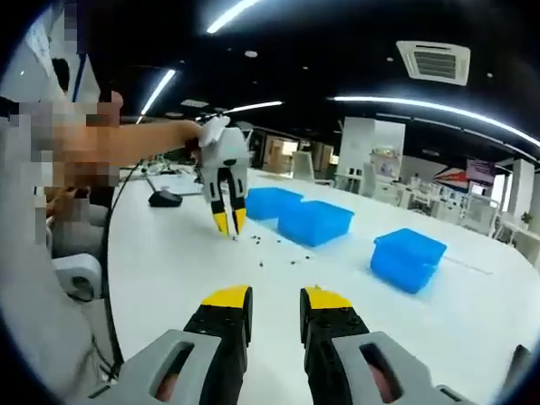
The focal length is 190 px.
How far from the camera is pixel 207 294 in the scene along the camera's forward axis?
0.20 metres

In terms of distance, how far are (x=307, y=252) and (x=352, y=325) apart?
28.6 centimetres

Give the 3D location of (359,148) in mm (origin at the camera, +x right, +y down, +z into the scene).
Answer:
(2342, -1426, 4497)

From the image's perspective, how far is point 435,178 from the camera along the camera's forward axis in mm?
3700

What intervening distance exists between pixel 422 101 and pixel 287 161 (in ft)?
11.40

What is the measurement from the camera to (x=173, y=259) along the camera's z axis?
257mm

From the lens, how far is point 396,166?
3250 mm

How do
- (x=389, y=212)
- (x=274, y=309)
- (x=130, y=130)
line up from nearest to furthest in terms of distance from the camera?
1. (x=274, y=309)
2. (x=130, y=130)
3. (x=389, y=212)

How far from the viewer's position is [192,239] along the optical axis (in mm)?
329

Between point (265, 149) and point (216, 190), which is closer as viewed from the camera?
point (216, 190)

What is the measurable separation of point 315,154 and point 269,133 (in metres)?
1.31

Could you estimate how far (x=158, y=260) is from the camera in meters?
0.24

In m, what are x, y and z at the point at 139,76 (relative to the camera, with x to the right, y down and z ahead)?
(-3.082, -2.897, 2.939)

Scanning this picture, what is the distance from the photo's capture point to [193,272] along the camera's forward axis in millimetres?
239

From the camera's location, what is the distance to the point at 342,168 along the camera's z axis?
4813 mm

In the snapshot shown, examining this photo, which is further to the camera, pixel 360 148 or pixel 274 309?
pixel 360 148

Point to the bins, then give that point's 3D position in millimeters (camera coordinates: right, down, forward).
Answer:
[316,222], at (88, 38, 353)

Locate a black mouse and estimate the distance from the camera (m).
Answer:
[165, 198], 0.462 m

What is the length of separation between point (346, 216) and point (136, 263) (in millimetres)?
435
